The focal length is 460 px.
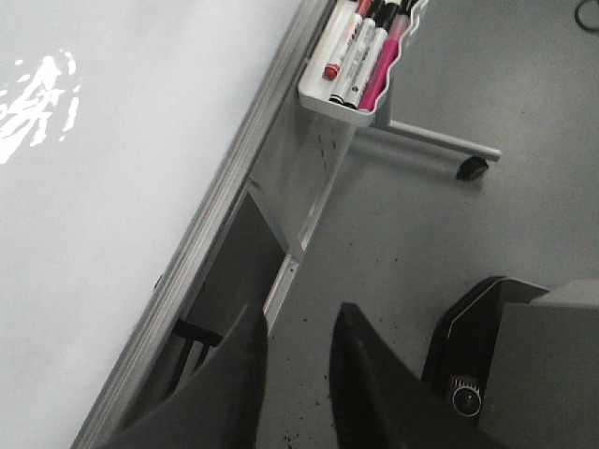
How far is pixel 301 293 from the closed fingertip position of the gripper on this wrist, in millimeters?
990

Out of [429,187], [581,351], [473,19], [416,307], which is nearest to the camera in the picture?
[581,351]

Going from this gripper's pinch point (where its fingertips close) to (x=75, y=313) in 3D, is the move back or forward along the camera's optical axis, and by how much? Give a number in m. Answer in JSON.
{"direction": "forward", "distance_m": 0.123}

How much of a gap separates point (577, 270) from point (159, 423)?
3.865 ft

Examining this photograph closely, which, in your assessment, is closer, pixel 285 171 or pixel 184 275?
pixel 184 275

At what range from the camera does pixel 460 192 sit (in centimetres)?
114.2

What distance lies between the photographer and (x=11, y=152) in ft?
0.72

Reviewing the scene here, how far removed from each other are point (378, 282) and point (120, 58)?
91.3 cm

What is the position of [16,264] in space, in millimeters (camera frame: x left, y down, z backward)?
(135, 28, -222)

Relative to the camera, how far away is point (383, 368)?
0.09m

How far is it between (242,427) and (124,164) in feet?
0.67

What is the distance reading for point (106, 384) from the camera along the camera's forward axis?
25.0 centimetres

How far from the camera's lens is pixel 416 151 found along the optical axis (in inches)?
47.04

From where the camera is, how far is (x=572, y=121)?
1.18 meters

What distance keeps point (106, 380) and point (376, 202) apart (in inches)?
37.77

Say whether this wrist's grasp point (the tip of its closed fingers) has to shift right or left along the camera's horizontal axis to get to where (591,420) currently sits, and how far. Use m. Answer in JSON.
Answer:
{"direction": "right", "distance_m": 0.344}

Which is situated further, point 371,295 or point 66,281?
point 371,295

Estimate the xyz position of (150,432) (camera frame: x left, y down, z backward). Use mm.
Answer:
(20, 30, -62)

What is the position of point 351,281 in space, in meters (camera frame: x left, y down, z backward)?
(-0.121, 0.178, -1.088)

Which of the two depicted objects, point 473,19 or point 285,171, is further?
point 473,19

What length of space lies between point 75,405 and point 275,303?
0.43m

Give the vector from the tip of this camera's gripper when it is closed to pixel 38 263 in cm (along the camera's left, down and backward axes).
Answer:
(12.8, -0.5, -11.2)

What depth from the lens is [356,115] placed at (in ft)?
1.54

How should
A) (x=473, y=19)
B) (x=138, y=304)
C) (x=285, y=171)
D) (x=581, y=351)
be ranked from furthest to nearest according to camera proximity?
(x=473, y=19)
(x=581, y=351)
(x=285, y=171)
(x=138, y=304)

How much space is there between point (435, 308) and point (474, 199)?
0.941ft

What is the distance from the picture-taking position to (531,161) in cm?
115.3

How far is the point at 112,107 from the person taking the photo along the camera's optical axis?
25.0cm
